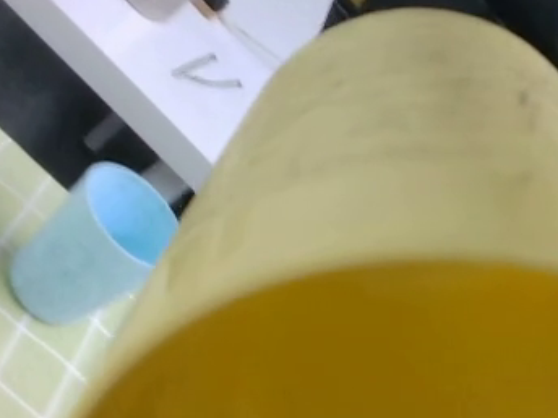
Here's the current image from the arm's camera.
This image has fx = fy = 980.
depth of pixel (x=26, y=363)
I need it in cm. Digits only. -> 77.0
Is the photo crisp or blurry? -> It's blurry, with soft edges throughout.
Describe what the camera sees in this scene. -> A large yellow, cup-like object fills much of the view, very close to the camera. A light blue cup is on a pale green surface with a grid of white lines at the left. Behind them is a white surface with a few small items on it, next to some dark areas.
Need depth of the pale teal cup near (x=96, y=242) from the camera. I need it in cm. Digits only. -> 74.6
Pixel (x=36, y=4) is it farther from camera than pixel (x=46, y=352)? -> Yep
